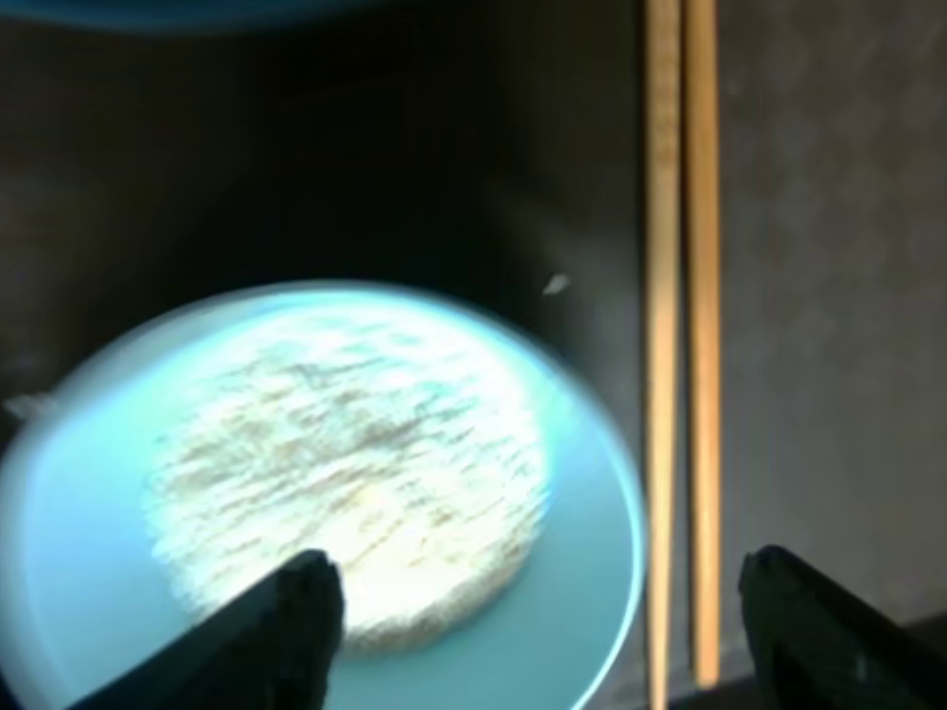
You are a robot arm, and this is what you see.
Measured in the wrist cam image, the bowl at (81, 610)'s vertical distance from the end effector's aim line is thirty-one millimetres down.
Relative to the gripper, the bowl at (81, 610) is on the left.
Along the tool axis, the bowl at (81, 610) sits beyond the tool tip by twenty-two millimetres.
